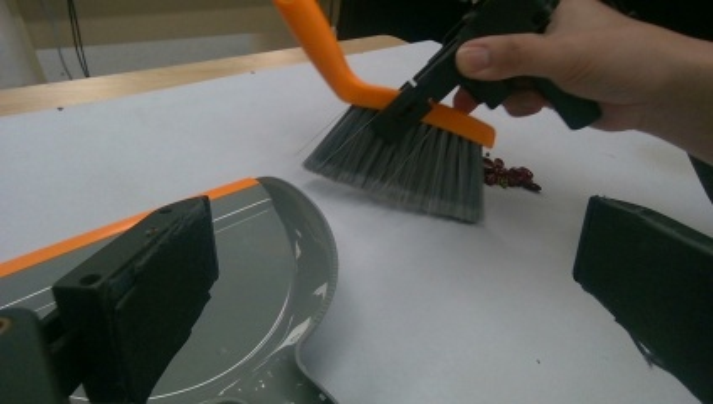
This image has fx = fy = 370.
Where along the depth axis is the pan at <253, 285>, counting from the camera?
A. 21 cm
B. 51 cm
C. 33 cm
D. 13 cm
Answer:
A
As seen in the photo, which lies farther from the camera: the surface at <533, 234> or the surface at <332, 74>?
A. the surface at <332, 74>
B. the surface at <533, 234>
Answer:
B
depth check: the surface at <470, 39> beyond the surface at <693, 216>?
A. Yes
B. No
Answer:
B
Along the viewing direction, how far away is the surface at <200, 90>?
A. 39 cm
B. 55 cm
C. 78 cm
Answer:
A
